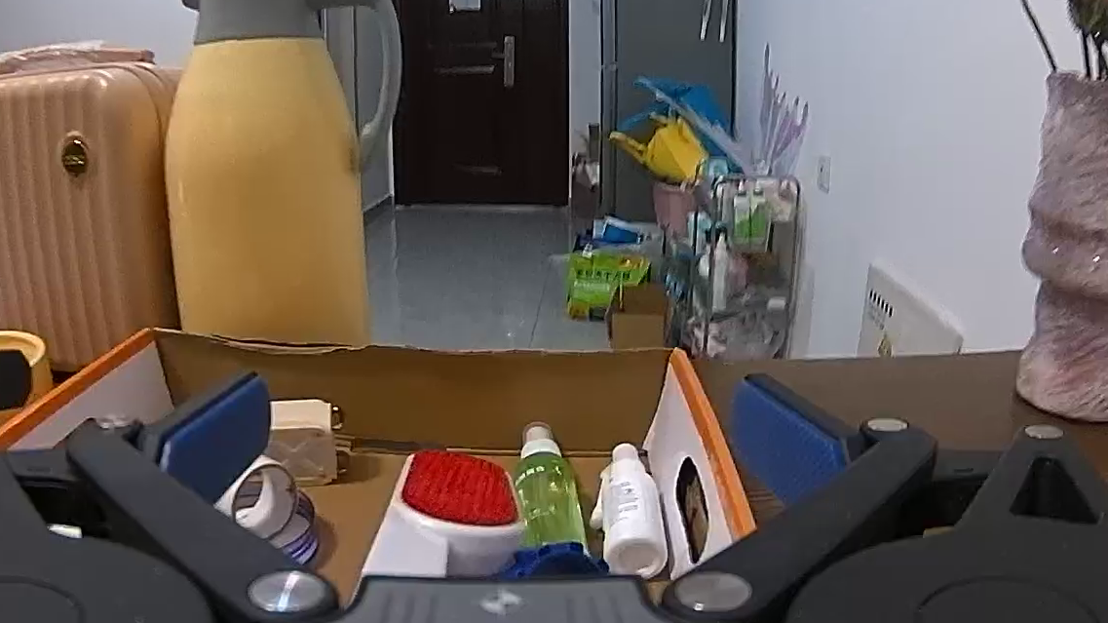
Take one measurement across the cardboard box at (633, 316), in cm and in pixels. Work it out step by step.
Real size ≈ 17.9 cm
Opposite edges: (607, 316), (668, 316)
Size in pixels = 668 - 607 = 61 px
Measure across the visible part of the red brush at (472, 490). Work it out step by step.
Real size ≈ 4.6 cm
Opposite edges: (405, 477), (515, 499)
Size in pixels = √((515 - 405)² + (499 - 477)²) = 112 px
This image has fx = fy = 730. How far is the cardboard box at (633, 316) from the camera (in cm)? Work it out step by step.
Distance = focal length · real size / size in pixels = 730 · 17.9 / 61 = 214.2 cm
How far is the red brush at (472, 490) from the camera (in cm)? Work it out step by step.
Distance = focal length · real size / size in pixels = 730 · 4.6 / 112 = 30.0 cm
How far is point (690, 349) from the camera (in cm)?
213.2
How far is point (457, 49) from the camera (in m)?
4.64
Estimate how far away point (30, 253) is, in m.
0.45
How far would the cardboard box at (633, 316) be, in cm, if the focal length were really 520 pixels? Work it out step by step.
Distance = focal length · real size / size in pixels = 520 · 17.9 / 61 = 152.6 cm
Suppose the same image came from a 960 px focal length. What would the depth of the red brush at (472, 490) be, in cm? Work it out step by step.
Distance = focal length · real size / size in pixels = 960 · 4.6 / 112 = 39.4 cm
